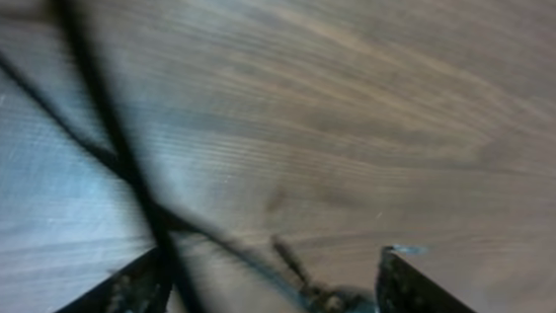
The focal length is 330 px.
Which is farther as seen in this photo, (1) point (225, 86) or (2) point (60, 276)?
(2) point (60, 276)

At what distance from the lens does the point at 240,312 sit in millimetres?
316

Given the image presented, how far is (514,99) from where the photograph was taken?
28.7cm

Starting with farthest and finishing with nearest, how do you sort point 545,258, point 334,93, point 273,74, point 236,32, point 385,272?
point 545,258 → point 334,93 → point 273,74 → point 236,32 → point 385,272

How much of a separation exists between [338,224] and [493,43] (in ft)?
0.618

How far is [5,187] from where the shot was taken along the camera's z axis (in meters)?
0.181

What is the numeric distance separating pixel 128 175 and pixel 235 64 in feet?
0.312

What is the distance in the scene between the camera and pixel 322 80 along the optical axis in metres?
0.212

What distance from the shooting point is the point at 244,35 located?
0.593 feet

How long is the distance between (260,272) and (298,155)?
12.3cm

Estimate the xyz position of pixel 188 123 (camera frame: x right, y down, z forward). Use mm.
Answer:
(-53, -20, 197)

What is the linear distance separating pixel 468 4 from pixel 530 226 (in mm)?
352

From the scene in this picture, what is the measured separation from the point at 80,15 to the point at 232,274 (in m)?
0.219

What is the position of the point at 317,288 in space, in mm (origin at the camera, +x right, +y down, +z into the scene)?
(40, 135, 339)

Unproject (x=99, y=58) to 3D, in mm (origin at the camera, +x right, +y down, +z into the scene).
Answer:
(-89, -49, 163)

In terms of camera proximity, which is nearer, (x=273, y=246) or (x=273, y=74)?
(x=273, y=74)

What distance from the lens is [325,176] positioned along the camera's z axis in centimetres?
25.9

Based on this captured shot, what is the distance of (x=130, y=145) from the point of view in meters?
0.192

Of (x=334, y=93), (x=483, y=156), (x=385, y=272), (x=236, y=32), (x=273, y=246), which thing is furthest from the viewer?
(x=483, y=156)

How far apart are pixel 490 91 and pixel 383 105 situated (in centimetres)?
10.6

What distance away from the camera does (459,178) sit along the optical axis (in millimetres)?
321

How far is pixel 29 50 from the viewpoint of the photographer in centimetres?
15.1

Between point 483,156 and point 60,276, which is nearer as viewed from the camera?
point 60,276
